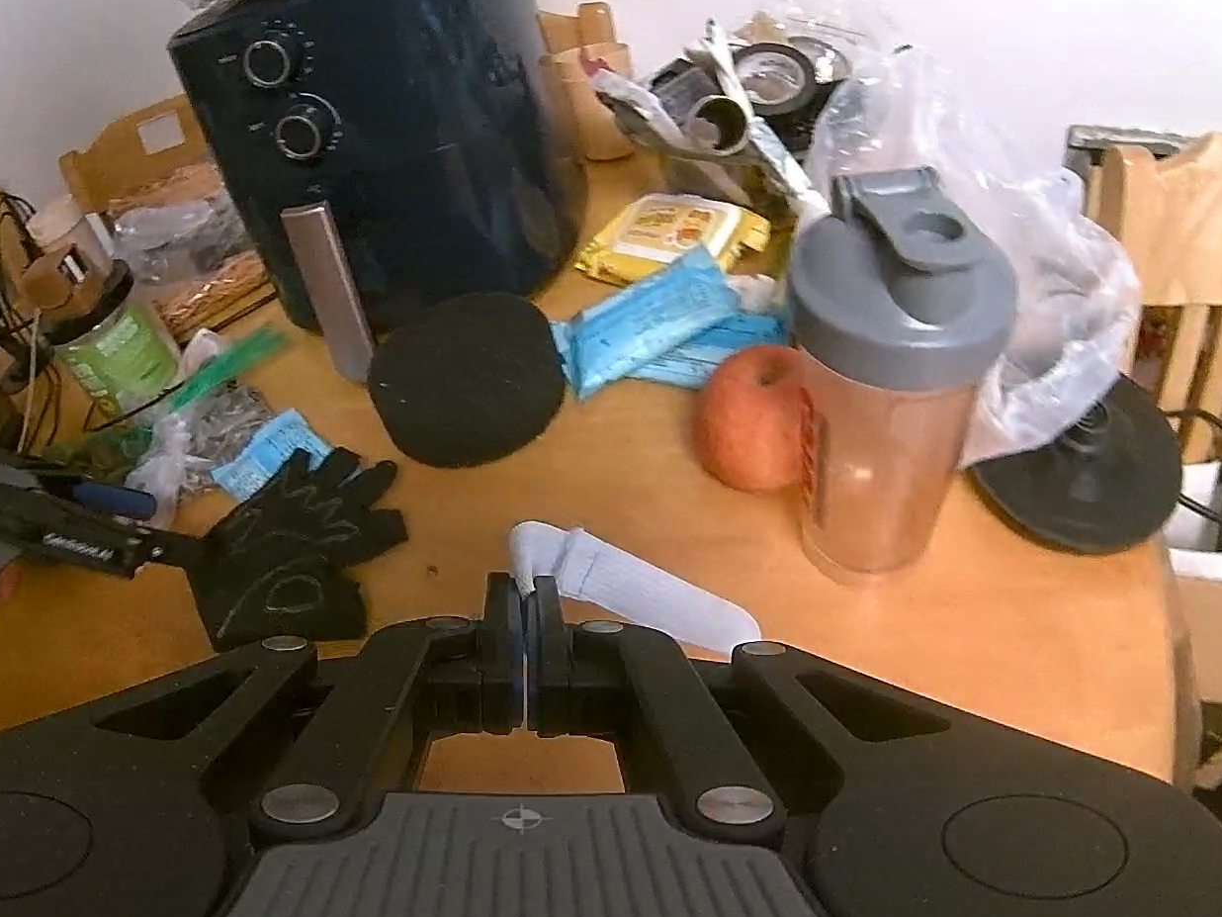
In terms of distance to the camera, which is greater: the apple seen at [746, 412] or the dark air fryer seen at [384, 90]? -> The dark air fryer
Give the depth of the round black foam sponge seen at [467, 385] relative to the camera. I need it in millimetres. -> 455 millimetres
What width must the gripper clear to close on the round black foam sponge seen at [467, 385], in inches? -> 4.6 inches
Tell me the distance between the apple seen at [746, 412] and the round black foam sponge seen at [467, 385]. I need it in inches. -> 6.8 inches
